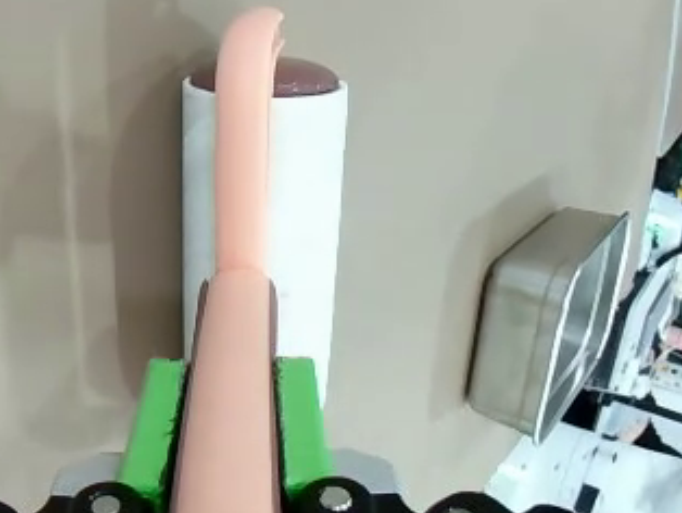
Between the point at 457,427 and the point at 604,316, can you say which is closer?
the point at 457,427

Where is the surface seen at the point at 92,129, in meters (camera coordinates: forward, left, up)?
(0.191, 0.063, 0.032)

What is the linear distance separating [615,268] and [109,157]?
0.497 meters

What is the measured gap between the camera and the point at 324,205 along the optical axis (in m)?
0.205

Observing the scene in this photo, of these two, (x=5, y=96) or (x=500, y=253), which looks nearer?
(x=5, y=96)

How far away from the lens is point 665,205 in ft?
6.499

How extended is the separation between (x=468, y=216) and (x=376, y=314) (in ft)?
0.332

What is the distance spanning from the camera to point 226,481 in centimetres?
11.4

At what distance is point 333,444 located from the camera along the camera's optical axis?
365mm

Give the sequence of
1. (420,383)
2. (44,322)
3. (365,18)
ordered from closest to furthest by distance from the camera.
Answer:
(44,322) → (365,18) → (420,383)

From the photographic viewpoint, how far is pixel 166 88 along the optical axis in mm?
211

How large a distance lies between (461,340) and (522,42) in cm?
18.3

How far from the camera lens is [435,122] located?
1.213 ft

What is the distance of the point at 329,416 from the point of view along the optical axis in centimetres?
35.2

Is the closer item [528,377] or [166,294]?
[166,294]

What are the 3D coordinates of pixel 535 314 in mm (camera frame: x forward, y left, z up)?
(464, -117, -35)

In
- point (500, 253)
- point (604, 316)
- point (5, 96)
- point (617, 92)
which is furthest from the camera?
point (617, 92)

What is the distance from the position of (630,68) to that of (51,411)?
0.706m

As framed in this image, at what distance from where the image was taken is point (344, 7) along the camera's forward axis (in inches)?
10.96

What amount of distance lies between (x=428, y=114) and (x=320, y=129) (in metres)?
0.177

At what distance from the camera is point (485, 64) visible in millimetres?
408

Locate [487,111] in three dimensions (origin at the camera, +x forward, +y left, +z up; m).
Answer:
(0.425, -0.082, 0.078)
